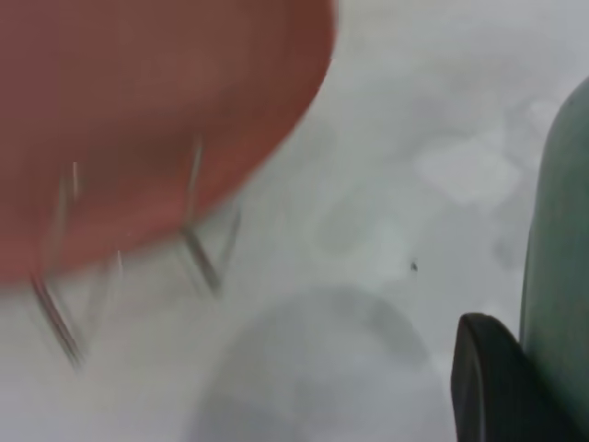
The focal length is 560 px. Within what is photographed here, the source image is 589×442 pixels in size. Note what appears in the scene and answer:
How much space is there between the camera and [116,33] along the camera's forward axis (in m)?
0.21

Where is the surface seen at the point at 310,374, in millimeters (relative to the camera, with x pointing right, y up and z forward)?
(6, -86, 330)

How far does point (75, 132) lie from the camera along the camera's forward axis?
9.64 inches

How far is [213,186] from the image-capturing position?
1.069 feet

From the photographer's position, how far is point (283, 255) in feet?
1.17

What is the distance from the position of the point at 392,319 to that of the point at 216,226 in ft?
0.42

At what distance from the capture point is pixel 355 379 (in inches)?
13.27

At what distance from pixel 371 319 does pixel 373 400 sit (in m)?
0.05

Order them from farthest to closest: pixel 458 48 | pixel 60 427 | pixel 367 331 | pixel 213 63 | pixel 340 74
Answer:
1. pixel 458 48
2. pixel 340 74
3. pixel 367 331
4. pixel 60 427
5. pixel 213 63

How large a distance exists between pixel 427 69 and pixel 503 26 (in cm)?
12.4

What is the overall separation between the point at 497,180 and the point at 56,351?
0.34 meters

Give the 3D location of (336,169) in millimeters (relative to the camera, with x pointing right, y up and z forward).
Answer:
(25, 41, 402)

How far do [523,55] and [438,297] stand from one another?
285mm

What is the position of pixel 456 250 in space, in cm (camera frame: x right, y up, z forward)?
(11.1, -1.7, 40.5)

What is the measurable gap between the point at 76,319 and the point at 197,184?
0.10 m

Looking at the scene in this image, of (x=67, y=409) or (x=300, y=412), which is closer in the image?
(x=67, y=409)

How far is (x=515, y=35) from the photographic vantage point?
0.55 metres

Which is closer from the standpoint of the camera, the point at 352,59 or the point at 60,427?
the point at 60,427

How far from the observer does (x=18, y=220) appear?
10.59 inches

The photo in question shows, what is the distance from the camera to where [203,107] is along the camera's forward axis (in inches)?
10.76

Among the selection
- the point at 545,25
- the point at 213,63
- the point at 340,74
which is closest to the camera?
the point at 213,63

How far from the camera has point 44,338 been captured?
29.1cm

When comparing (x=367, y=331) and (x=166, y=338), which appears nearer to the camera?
(x=166, y=338)
